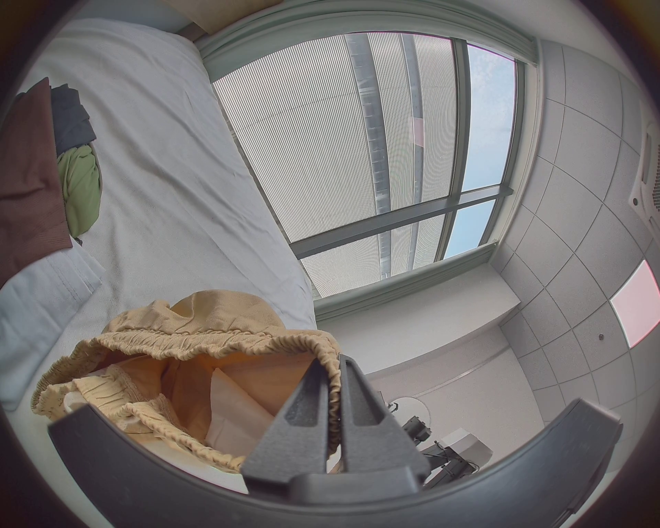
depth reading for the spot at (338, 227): 1.57 m
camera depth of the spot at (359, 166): 1.20 m
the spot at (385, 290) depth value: 1.99 m
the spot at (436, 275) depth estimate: 2.04 m
